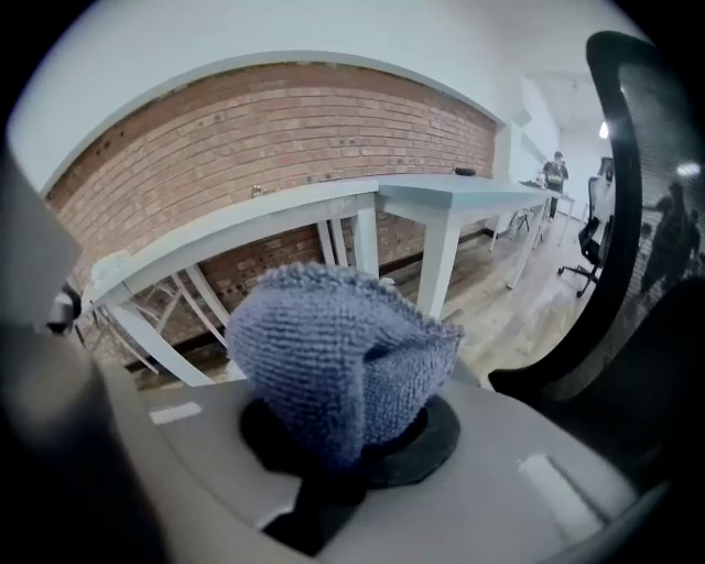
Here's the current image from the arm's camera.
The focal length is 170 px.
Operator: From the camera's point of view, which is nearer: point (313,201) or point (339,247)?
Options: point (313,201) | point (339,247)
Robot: point (313,201)
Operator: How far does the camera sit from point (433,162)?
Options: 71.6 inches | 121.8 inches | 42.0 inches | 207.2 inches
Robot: 42.0 inches
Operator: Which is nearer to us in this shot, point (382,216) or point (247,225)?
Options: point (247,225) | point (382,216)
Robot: point (247,225)
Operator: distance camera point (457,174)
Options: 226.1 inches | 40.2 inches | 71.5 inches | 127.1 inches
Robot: 40.2 inches
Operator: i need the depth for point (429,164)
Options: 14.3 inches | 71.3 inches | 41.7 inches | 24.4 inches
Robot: 41.7 inches
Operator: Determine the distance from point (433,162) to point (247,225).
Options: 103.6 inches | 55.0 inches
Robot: 55.0 inches
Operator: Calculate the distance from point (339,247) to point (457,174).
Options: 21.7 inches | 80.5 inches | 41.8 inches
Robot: 41.8 inches
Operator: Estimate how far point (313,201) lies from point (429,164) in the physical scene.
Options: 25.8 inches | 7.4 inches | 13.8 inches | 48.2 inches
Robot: 48.2 inches
